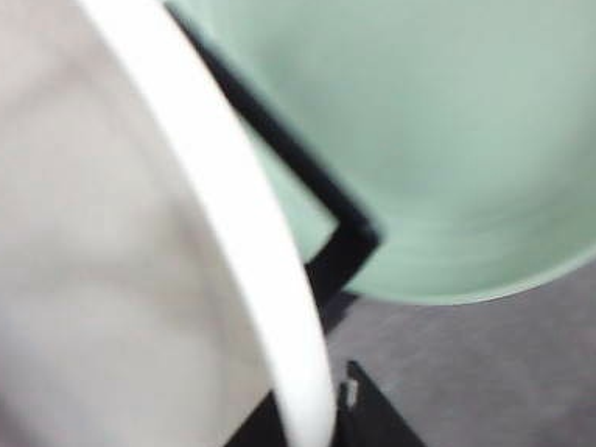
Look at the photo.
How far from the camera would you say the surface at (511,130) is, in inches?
about 9.1 in

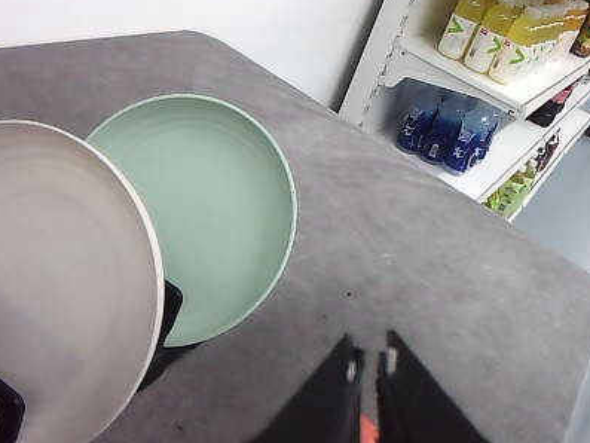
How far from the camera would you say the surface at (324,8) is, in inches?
about 58.5 in

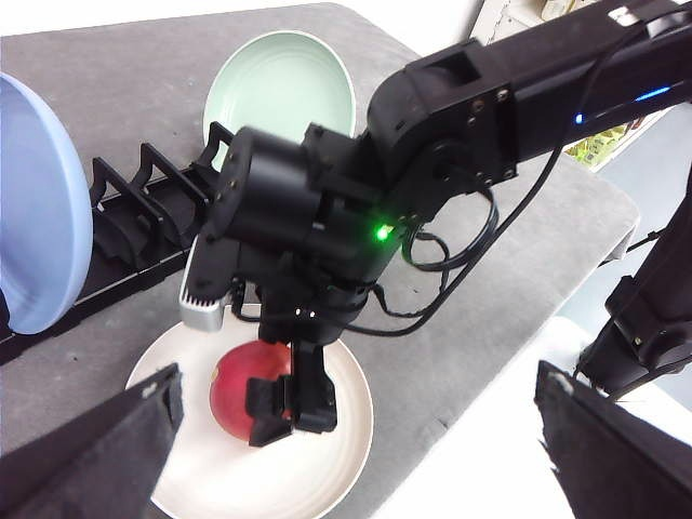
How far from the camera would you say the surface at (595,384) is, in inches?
about 21.9 in

